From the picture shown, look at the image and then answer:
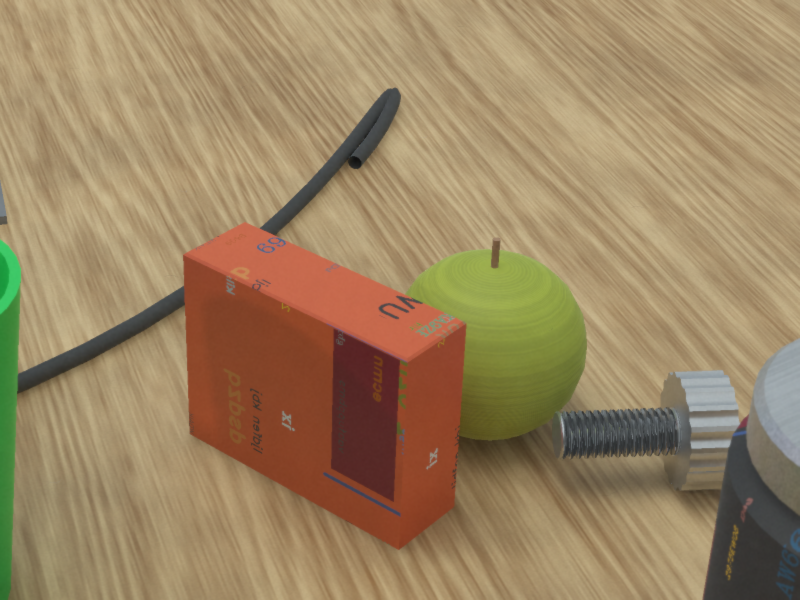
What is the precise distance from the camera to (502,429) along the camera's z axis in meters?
0.55

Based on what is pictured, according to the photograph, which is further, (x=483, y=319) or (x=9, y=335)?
(x=483, y=319)

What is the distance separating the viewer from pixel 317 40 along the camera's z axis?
0.85m

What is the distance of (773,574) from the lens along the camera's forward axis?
1.181 feet

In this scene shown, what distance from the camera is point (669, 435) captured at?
53.7 centimetres

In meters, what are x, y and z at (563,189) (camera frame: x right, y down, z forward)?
(0.070, -0.047, 0.722)

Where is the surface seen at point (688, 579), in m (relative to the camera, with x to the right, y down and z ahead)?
(0.087, 0.084, 0.512)

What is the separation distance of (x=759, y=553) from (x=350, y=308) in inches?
6.91

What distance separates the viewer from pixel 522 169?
737mm

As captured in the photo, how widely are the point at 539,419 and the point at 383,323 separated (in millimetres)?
79

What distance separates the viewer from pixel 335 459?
1.704ft

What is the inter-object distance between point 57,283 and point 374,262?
12.2 cm

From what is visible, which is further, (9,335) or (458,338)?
(458,338)

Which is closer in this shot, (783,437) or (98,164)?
(783,437)

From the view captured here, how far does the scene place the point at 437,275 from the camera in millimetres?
550

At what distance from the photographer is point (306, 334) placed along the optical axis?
50.4cm

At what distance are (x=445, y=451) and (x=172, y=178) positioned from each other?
0.814ft
